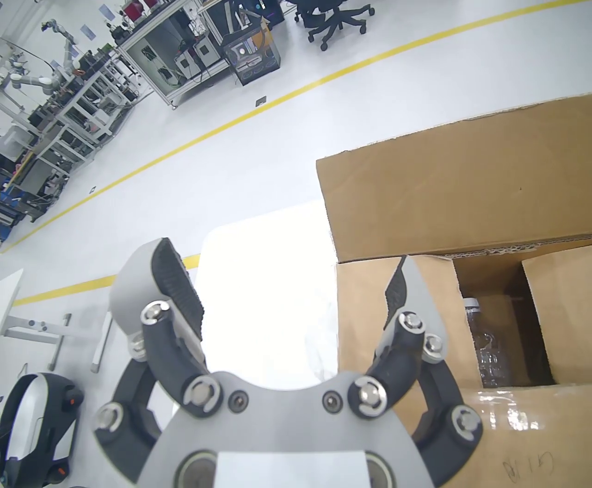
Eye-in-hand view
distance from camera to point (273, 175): 1.54 m
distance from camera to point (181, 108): 2.79 m
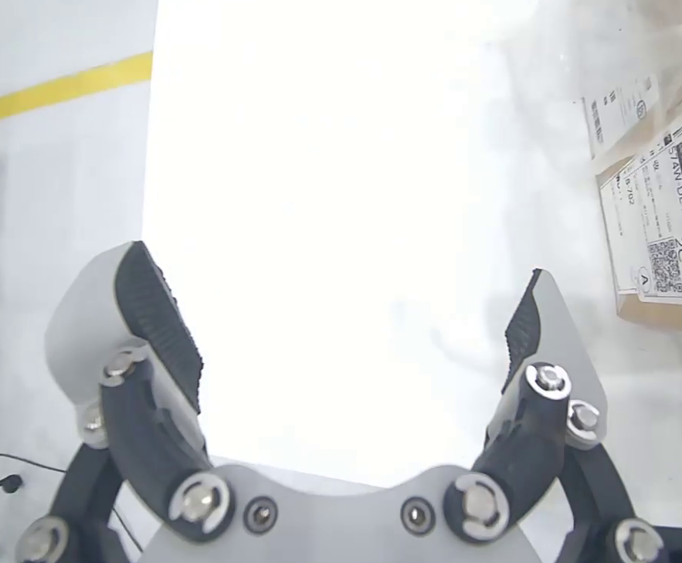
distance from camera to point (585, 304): 0.26 m
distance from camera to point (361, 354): 0.31 m
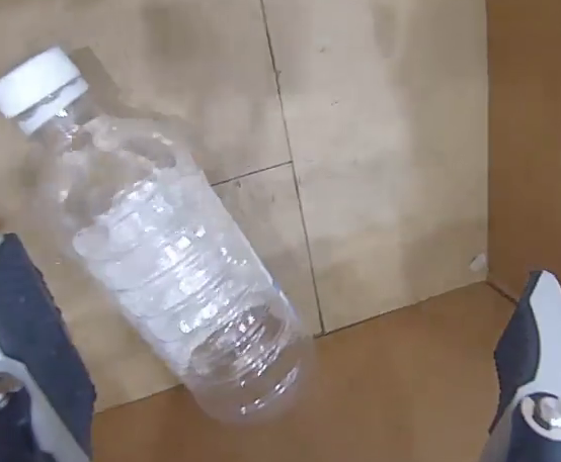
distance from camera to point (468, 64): 0.26 m
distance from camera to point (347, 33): 0.24 m
